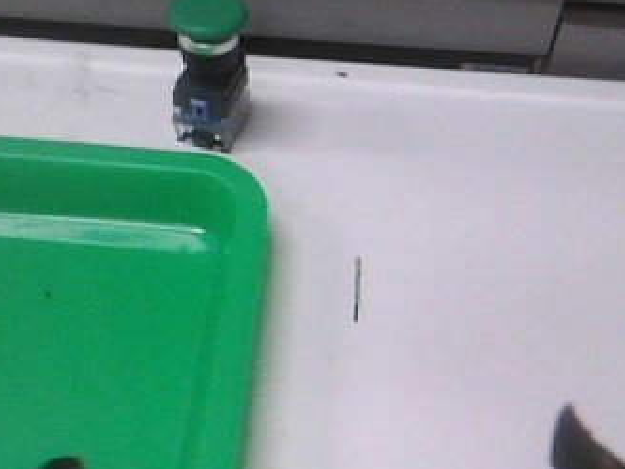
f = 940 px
**Question:** Depth of the spot at column 31, row 313 from the viewer?
[1] 0.408 m [2] 0.962 m [3] 0.626 m [4] 1.479 m
**Answer:** 1

**Question:** If I drew a straight line from the spot at column 199, row 258 to the spot at column 486, row 397, how long would it be?
[1] 0.144 m [2] 0.235 m [3] 0.384 m
**Answer:** 1

**Question:** From the camera, how far is the spot at column 467, row 374?
[1] 0.402 m [2] 0.596 m
**Answer:** 1

**Question:** the depth at the spot at column 486, row 397?
[1] 0.240 m [2] 0.395 m [3] 0.089 m [4] 0.147 m
**Answer:** 2

